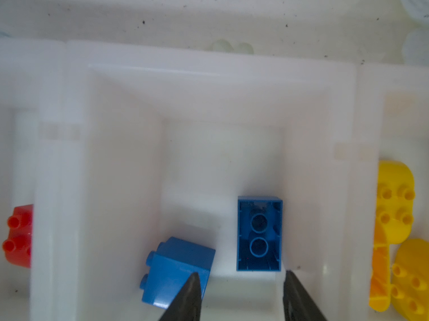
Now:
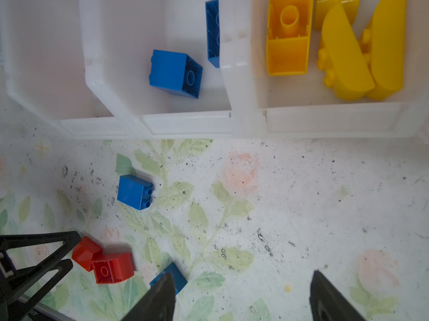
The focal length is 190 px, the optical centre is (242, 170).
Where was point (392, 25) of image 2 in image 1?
out of view
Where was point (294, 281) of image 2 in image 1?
out of view
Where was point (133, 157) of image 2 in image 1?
out of view
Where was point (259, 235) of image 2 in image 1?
out of view
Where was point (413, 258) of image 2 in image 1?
out of view
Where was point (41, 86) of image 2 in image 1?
out of view
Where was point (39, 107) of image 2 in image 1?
out of view
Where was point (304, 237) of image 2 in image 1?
out of view
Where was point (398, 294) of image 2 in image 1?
out of view
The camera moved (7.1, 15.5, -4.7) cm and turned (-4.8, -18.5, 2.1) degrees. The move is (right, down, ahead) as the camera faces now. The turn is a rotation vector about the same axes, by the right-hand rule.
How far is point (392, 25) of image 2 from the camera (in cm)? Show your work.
Same point in image 1: out of view, so can't triangulate
Depth ≈ 13.0 cm
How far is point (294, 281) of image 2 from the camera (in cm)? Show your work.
Same point in image 1: out of view, so can't triangulate
Depth ≈ 21.1 cm
